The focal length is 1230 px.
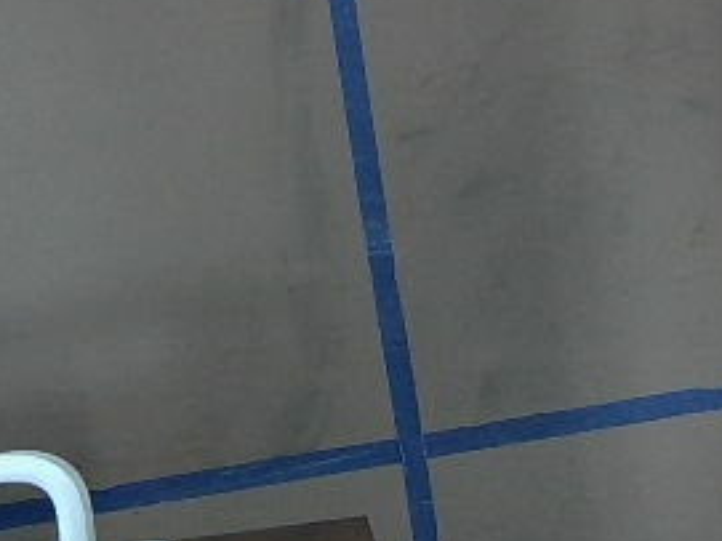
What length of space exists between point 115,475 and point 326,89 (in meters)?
0.169

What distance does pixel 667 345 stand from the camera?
0.482 metres

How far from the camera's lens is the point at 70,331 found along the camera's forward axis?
1.551 feet

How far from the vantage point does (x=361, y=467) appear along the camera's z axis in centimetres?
48.1

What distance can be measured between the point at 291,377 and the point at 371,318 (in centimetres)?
3.8

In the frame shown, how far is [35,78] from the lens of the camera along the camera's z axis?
465 millimetres

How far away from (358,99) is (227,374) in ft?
0.383

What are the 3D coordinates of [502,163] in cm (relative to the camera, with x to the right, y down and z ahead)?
(5.5, -4.1, 47.5)

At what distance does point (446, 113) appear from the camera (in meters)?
0.473

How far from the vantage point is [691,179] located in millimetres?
478

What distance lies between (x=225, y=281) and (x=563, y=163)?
0.138 m

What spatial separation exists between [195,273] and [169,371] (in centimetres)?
3.9

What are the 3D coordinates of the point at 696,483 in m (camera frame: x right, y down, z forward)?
(0.133, 0.084, 0.486)

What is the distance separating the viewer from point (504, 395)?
1.578 ft

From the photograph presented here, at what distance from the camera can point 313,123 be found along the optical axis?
0.471 metres

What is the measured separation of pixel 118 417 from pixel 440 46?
18.8 centimetres

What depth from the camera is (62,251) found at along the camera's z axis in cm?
47.0

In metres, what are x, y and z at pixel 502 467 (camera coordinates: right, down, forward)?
(0.055, 0.077, 0.483)
